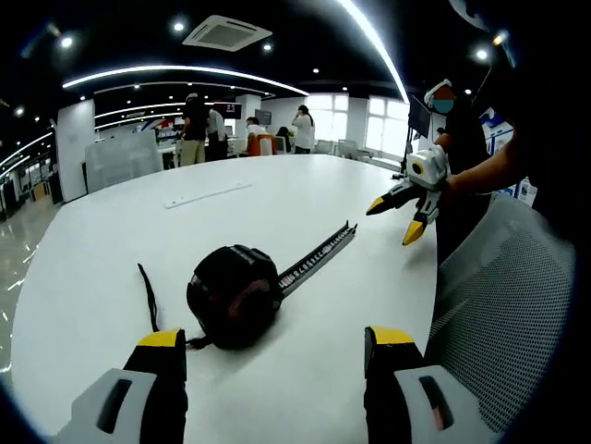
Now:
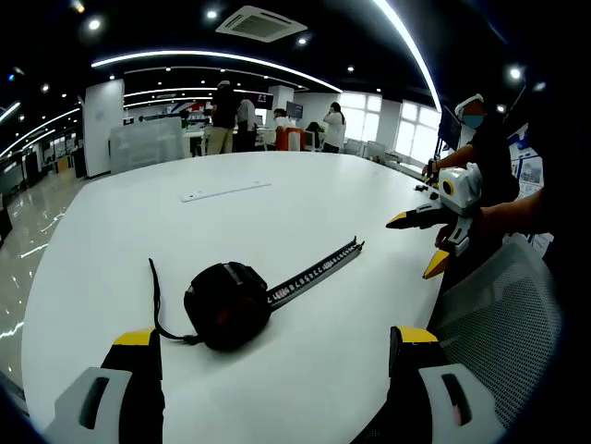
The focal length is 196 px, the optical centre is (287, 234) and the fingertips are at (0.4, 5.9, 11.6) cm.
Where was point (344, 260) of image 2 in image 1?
[341, 243]
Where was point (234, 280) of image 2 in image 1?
[245, 260]
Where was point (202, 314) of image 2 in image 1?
[211, 308]
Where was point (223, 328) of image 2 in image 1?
[235, 321]
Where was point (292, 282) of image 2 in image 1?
[295, 268]
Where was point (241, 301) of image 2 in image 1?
[253, 285]
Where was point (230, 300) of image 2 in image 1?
[242, 284]
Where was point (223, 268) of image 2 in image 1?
[229, 250]
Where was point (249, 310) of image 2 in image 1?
[259, 299]
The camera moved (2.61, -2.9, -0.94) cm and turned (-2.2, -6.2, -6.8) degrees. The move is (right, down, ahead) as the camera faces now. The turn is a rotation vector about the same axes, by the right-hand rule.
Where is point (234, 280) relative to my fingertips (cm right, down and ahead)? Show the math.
Same point in image 1: (245, 260)
Lens distortion: too large to triangulate
Depth by eye ≈ 16.6 cm
Right of the camera ≈ -4.7 cm
Down from the camera ≈ 4.1 cm
From the fingertips = (right, down, depth) - fingertips = (-4.7, 4.1, 16.6) - (0.4, 5.9, 11.6) = (-5.1, -1.8, 5.0) cm
Between the fingers? no
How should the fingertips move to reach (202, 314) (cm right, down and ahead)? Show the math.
Same point in image 1: (211, 308)
Lens distortion: too large to triangulate
Depth by eye ≈ 15.7 cm
Right of the camera ≈ -7.7 cm
Down from the camera ≈ 7.4 cm
From the fingertips = (right, down, depth) - fingertips = (-7.7, 7.4, 15.7) - (0.4, 5.9, 11.6) = (-8.1, 1.5, 4.1) cm
Between the fingers? no
